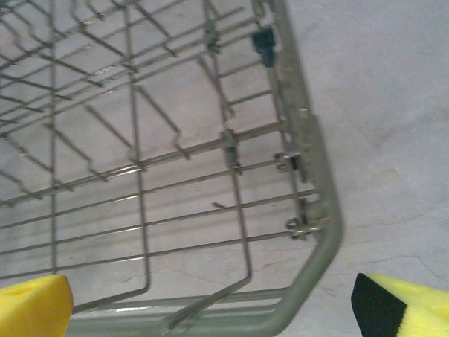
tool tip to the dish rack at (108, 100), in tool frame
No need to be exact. left by 122 mm, up by 4 mm, forward by 285 mm
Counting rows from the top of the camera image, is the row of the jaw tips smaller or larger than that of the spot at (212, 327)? smaller
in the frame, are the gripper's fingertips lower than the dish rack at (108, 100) yes
